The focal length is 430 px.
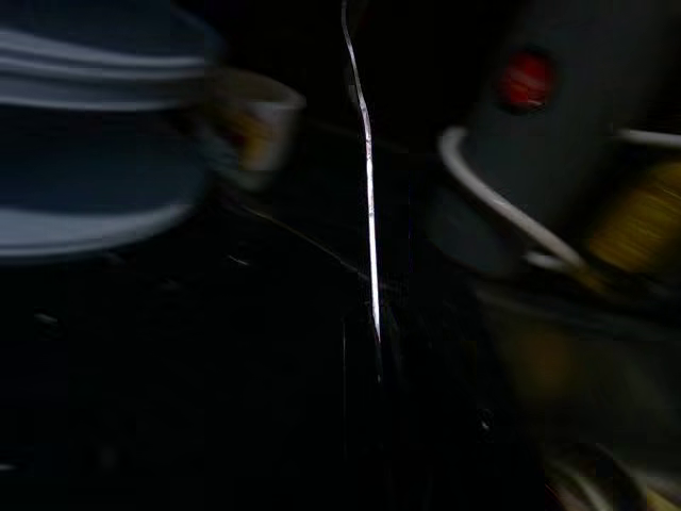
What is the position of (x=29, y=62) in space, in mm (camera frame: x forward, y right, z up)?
(192, -136, 80)

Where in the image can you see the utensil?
[367,192]

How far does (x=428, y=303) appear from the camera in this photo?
31.7 cm

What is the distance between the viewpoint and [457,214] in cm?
40.5

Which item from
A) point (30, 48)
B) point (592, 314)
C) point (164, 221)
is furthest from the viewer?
point (592, 314)

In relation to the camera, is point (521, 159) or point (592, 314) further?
point (592, 314)

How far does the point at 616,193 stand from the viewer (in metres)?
0.437

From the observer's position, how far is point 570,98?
328mm

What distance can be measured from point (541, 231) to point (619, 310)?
193mm

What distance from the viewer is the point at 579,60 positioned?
0.316 meters

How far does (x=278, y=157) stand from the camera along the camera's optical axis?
39.5 centimetres

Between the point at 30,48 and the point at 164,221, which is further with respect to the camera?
the point at 164,221

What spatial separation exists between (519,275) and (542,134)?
6.16 inches

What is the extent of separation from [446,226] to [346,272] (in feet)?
0.516

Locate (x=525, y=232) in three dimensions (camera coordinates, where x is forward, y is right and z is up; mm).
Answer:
(377, 165, 11)

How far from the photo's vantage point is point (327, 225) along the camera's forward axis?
1.142 ft

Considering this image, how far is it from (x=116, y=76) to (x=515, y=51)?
0.292 m

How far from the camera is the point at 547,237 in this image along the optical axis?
373 mm
